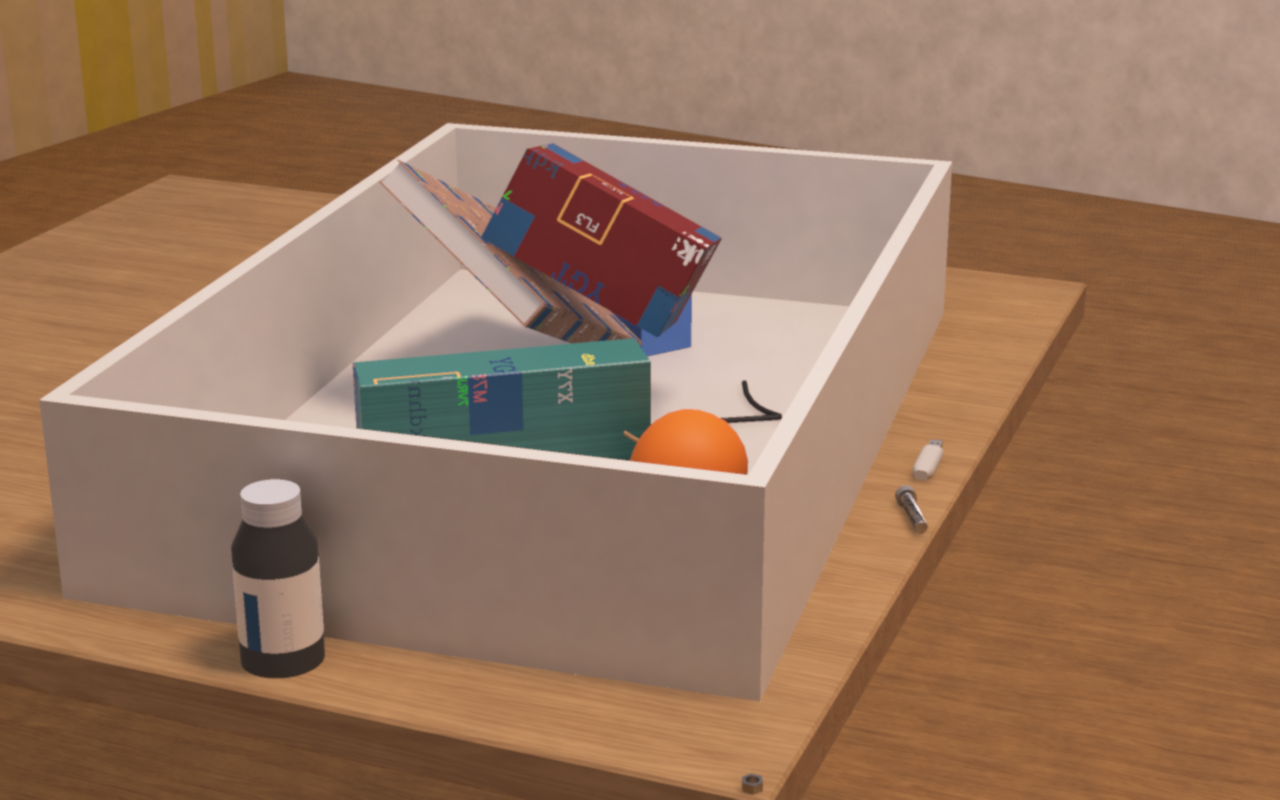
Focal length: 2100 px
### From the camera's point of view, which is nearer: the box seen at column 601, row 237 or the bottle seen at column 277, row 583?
The bottle

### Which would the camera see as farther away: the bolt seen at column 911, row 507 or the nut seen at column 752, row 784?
The bolt

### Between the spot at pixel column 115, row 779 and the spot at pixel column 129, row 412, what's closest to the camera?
The spot at pixel column 129, row 412

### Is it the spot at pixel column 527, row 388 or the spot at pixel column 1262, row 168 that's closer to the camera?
The spot at pixel column 527, row 388

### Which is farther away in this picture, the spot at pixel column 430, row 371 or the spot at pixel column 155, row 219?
The spot at pixel column 155, row 219

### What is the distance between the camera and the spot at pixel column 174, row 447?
3.7 ft

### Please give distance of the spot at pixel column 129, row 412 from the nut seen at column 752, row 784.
1.3 ft

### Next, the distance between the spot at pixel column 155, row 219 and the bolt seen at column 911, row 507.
2.8 ft

